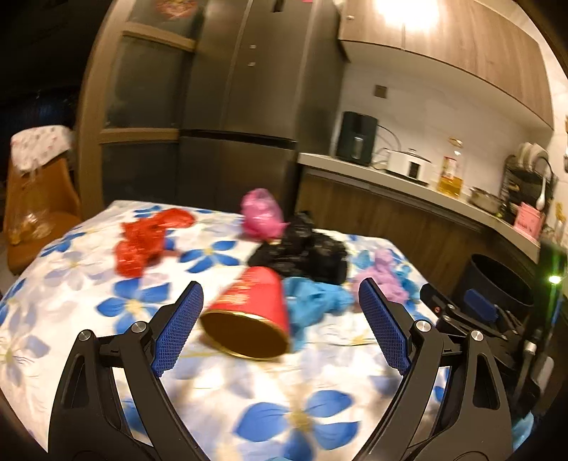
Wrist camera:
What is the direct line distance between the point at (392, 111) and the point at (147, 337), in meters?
1.556 m.
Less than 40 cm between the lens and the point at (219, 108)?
No.
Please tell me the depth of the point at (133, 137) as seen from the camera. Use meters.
0.866 m.
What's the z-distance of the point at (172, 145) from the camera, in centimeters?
113.7 cm.
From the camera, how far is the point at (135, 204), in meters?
0.461 m.
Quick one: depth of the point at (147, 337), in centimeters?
6.3 cm.
